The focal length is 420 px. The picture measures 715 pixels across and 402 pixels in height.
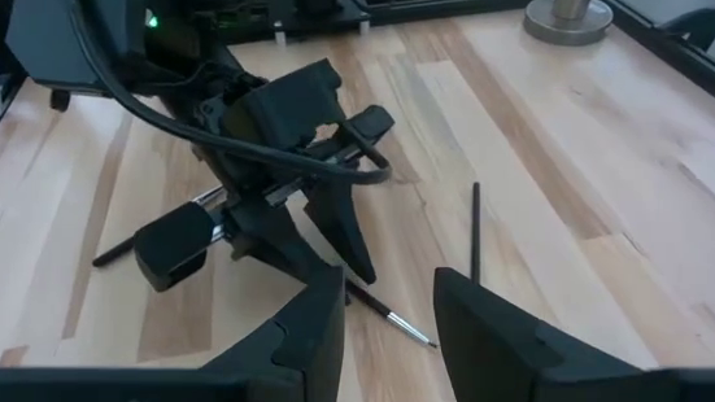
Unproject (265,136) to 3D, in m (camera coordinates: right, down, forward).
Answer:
(-0.045, -0.031, 0.206)

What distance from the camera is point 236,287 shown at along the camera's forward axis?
0.28 metres

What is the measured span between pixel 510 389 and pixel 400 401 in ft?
0.61

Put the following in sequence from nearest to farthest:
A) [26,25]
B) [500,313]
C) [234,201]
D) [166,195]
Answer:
1. [500,313]
2. [26,25]
3. [234,201]
4. [166,195]

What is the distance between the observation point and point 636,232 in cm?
30.8

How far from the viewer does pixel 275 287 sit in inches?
11.18

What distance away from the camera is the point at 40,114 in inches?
16.94

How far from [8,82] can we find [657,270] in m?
0.64

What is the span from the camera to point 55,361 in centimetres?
25.1

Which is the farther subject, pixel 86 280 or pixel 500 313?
pixel 86 280

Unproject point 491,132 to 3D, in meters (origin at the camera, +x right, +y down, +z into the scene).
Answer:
(0.123, -0.062, 0.390)

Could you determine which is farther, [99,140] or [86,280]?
[99,140]

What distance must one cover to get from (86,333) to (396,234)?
0.22m

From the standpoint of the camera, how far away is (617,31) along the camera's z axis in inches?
20.22

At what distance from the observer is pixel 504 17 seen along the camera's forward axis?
1.797 ft

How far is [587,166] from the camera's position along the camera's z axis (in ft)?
1.17

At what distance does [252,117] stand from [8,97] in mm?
417

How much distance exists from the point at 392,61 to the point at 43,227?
373mm

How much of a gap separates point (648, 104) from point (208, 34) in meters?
0.41

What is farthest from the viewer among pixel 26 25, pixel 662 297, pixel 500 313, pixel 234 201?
pixel 662 297

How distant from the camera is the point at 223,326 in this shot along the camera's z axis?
265 millimetres

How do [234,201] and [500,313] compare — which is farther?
[234,201]

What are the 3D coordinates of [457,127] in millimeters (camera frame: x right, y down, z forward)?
(93, -69, 397)
